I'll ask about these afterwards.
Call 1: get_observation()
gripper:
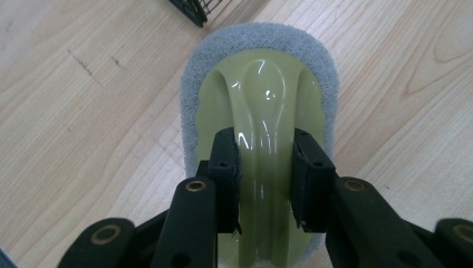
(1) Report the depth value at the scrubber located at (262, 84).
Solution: Roughly 8.9 centimeters.
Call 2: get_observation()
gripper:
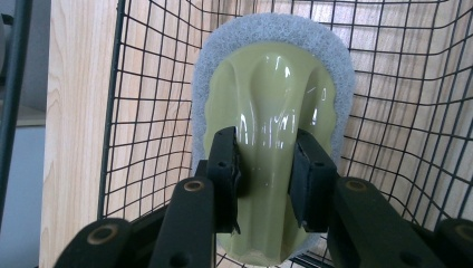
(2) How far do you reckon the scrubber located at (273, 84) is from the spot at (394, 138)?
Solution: Roughly 9.7 centimeters.
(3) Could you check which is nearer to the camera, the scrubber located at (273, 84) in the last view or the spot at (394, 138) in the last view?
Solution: The scrubber located at (273, 84) in the last view.
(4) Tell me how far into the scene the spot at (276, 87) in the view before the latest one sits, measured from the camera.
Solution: Roughly 8.8 centimeters.
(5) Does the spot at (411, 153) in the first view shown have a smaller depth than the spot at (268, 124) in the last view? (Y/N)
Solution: N.
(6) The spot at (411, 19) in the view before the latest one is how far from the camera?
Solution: Roughly 16.0 centimeters.
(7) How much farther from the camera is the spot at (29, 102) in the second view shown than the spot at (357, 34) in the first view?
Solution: 107.4 centimeters.
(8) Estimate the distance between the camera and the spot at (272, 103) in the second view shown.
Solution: Roughly 8.7 centimeters.
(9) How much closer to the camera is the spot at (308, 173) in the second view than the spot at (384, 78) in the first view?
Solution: 8.4 centimeters.
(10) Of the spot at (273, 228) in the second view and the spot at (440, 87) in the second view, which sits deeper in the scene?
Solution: The spot at (440, 87) in the second view.
